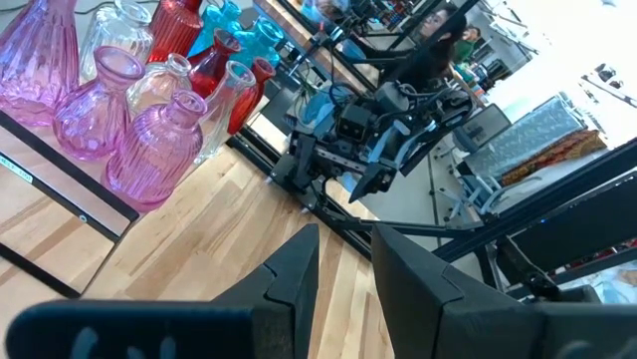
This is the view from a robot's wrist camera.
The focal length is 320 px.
What's the left-right separation from the fingertips to the red vase at x=177, y=23, in meters?
left by 0.198
From this vantage point, how far off is the red vase at x=177, y=23, in meters? Number only.
0.417
How far is the smaller pink bottle vase at x=92, y=120 beyond where the jaws currently end, along the gripper axis, in meters? Number only.
0.183
Left or right of the gripper: the tall pink ribbed vase at x=38, y=38?
left
What move in the plane normal to the approach direction makes the tool tip face the smaller pink bottle vase at x=92, y=120 head-on, in meters?
left by 0.210, up by 0.011
